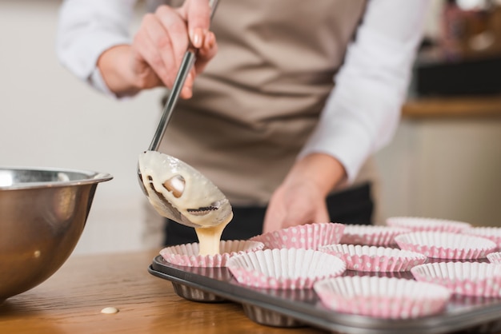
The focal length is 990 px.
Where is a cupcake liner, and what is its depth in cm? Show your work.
Location: (382, 296)
Edge pixels: (314, 290), (447, 300)
Apparent span = sqrt((447 - 314)^2 + (300 - 290)^2) = 133 px
Real span ≈ 7.1 cm
Distance from the camera = focal length * real span / apparent span = 990 * 7.1 / 133 = 52.8 cm
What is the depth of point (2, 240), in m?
0.573
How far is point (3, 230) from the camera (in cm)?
57.3
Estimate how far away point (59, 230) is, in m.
0.601
